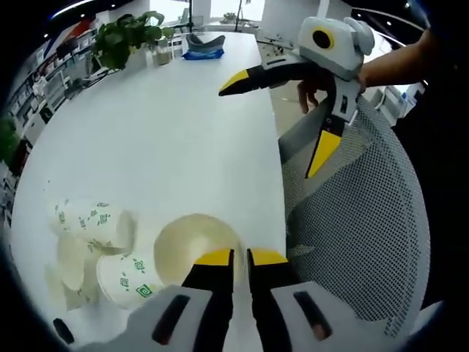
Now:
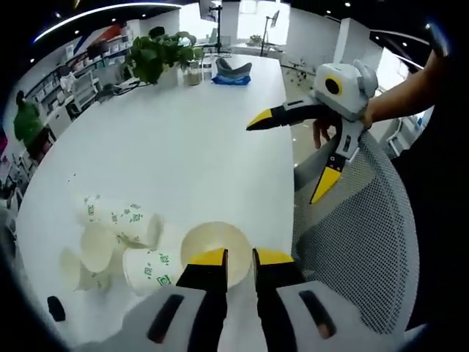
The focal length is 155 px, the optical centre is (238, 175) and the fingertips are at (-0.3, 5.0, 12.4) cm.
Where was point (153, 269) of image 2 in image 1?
[129, 279]
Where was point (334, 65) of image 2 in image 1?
[322, 19]
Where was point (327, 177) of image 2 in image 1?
[326, 143]
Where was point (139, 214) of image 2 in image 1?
[106, 214]
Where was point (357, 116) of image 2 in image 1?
[353, 75]
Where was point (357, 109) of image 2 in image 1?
[353, 66]
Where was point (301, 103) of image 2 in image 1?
[283, 62]
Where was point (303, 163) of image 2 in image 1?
[288, 133]
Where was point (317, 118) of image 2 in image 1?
[303, 79]
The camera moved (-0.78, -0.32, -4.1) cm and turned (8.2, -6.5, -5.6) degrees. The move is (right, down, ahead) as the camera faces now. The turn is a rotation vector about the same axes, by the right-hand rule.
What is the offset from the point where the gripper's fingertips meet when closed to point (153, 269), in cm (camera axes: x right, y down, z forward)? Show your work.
Same point in image 1: (129, 279)
Lens distortion: too large to triangulate
Depth ≈ 13.8 cm
Right of the camera ≈ -9.9 cm
Down from the camera ≈ 11.0 cm
From the fingertips = (right, down, depth) − fingertips = (-9.9, 11.0, 13.8) − (-0.3, 5.0, 12.4) = (-9.6, 6.0, 1.4) cm
Between the fingers? no
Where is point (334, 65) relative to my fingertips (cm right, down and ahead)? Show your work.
Same point in image 1: (322, 19)
Lens distortion: too large to triangulate
Depth ≈ 13.2 cm
Right of the camera ≈ 12.3 cm
Down from the camera ≈ -14.1 cm
From the fingertips = (right, down, depth) − fingertips = (12.3, -14.1, 13.2) − (-0.3, 5.0, 12.4) = (12.6, -19.1, 0.8) cm
Between the fingers? no
